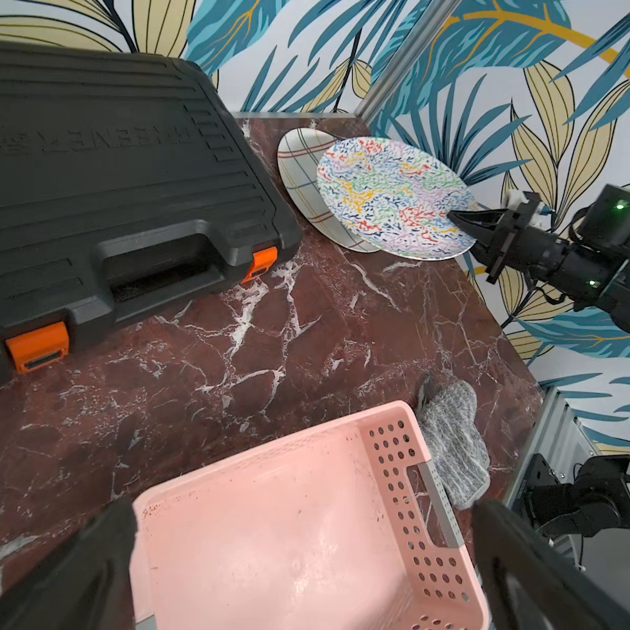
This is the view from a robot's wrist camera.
Prompt: Self-check: in my camera frame, up or down to aim at the black case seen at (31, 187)?
[A] down
[B] up
Response: [B] up

Prompt: how far left-right is the pink basket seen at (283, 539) relative to the hand
Response: Left by 1.8 cm.

Prompt: Should the hand be moved left or right to match up with the black case?
[A] left
[B] right
Response: [A] left

Prompt: Checking: how far is the black case from my camera right now?
[A] 13.3 cm
[B] 6.2 cm
[C] 28.5 cm
[D] 61.0 cm
Response: [C] 28.5 cm

Prompt: In its own camera frame, must the tool tip rise or drop to point straight at the pink basket?
[A] down
[B] up
Response: [A] down

Prompt: What's the z-distance of the pink basket from the camera?
[A] 34.7 cm
[B] 66.2 cm
Response: [A] 34.7 cm

